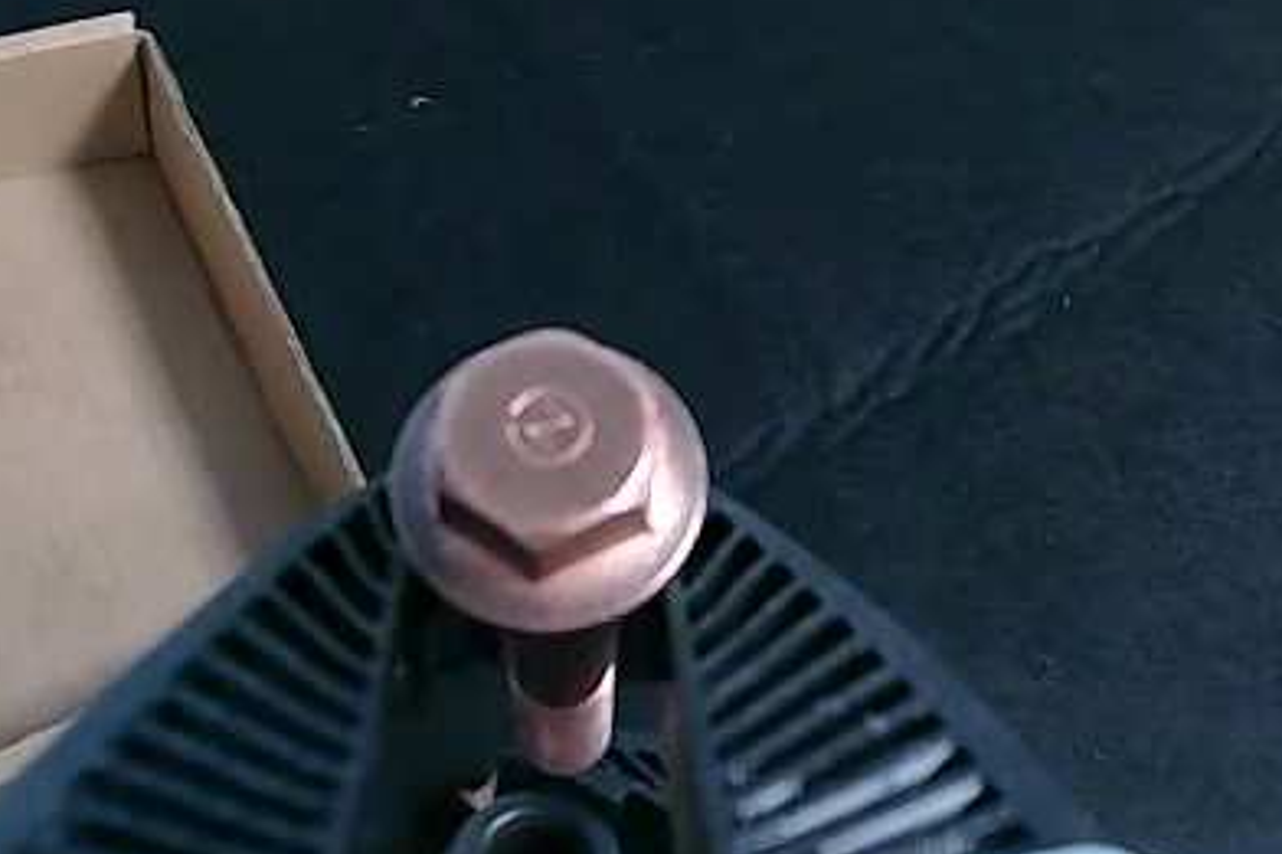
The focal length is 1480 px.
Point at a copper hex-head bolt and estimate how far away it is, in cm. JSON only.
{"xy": [551, 466], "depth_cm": 10.1}
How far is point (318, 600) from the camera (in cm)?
10.4
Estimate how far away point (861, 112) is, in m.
0.418
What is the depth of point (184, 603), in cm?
28.5
